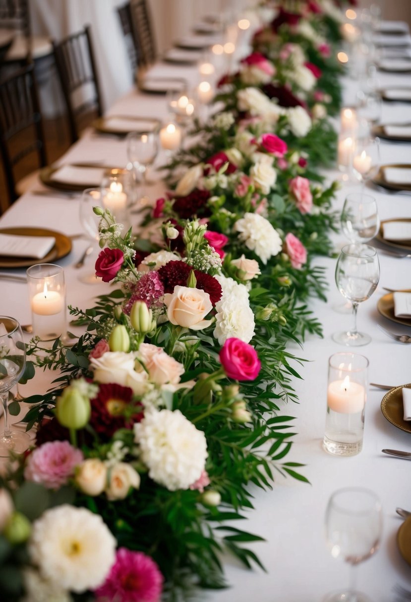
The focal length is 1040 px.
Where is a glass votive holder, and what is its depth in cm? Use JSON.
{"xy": [345, 404], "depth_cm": 150.0}
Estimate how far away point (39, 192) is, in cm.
262.7
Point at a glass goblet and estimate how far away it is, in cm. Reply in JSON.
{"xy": [357, 285], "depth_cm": 175.4}
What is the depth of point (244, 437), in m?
1.46
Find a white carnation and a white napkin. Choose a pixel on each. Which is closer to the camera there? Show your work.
White carnation: pixel (72, 548), depth ≈ 116.9 cm
White napkin: pixel (79, 175), depth ≈ 265.4 cm
Compare the depths: 116.9 < 265.4
Closer to the camera: white carnation
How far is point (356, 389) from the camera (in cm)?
150.0
